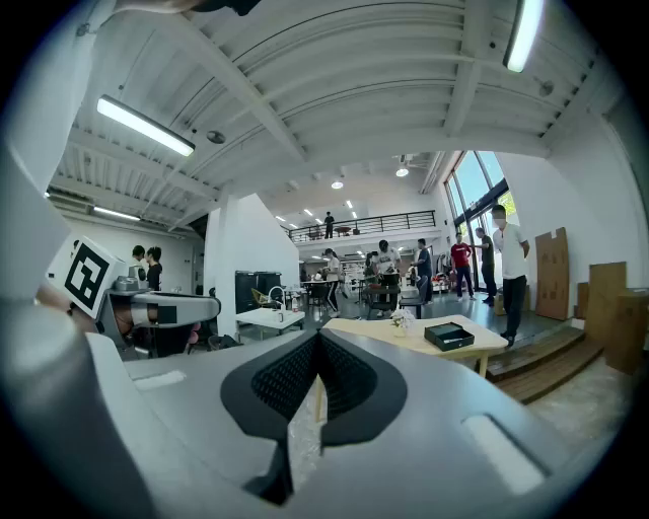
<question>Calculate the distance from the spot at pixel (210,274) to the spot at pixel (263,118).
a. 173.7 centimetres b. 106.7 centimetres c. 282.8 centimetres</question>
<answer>c</answer>
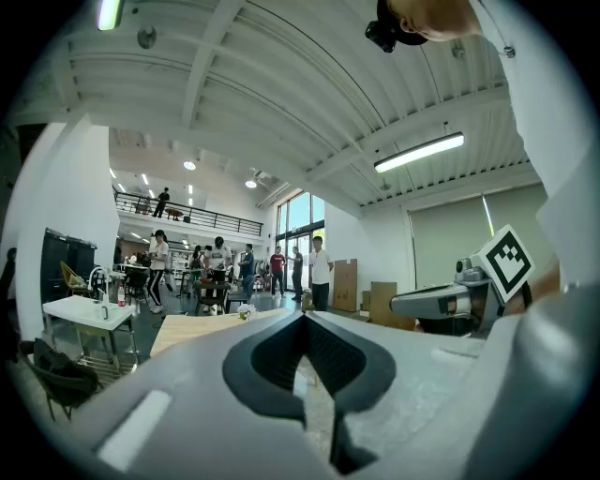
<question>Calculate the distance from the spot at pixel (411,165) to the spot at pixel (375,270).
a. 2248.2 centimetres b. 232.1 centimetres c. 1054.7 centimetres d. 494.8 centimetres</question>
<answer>b</answer>
